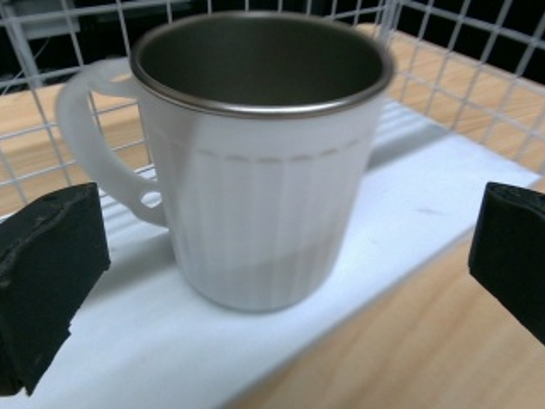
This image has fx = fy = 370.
Q: Find the distance between the looped handle @ column 74, row 120 and the spot at column 460, row 247.
A: 223 mm
Q: Is the looped handle @ column 74, row 120 in front of the spot at column 535, row 355, as seen from the camera? Reply YES or NO.
A: YES
Q: is the spot at column 460, row 247 behind the spot at column 368, row 348 depth-wise
Reply YES or NO.
A: YES
Q: does the spot at column 130, row 183 exceed 300 mm in distance from the camera
Reply YES or NO.
A: NO
Q: Is the gap between the camera and the spot at column 476, row 338 smaller than 90 mm? Reply YES or NO.
A: NO
Q: What distance is the spot at column 472, row 322 from the camera at?
A: 195 mm
